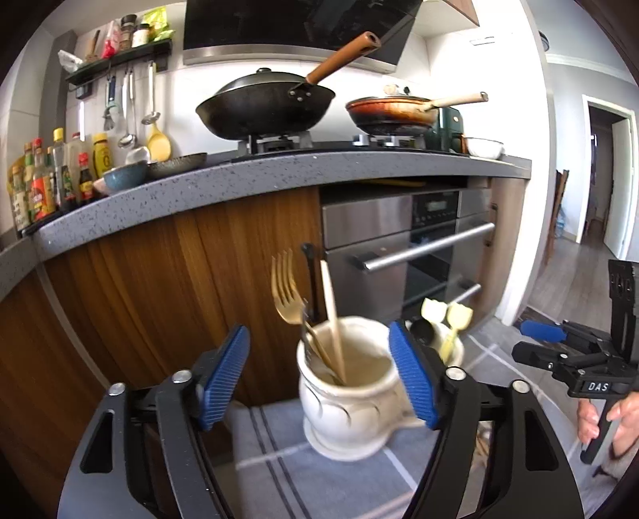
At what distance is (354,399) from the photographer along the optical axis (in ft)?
0.503

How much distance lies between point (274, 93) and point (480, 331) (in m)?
1.280

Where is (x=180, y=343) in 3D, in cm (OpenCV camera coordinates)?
(-23.0, 13.1, 34.6)

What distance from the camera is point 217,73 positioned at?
614mm

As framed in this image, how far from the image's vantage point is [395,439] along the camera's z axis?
0.754 feet

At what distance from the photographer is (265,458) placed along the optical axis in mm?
217

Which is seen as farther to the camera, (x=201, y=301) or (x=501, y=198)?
(x=501, y=198)

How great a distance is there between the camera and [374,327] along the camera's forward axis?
20.6 centimetres

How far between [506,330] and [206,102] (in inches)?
59.71

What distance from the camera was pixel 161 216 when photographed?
0.813ft

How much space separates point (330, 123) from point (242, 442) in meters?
1.038

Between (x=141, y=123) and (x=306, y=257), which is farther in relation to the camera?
(x=141, y=123)

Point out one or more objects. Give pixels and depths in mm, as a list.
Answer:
- frying pan [395,112]: 589 mm
- grey counter [240,180]: 279 mm
- black wok [264,108]: 419 mm
- grey striped cloth [280,459]: 217 mm
- chopstick [334,315]: 209 mm

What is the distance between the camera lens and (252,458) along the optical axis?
0.216 m

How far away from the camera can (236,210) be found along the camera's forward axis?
12.53 inches

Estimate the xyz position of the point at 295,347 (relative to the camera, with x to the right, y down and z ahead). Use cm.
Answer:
(-4.8, 16.5, 46.3)

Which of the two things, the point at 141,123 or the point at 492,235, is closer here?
the point at 141,123

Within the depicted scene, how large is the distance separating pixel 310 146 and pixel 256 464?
64.2cm
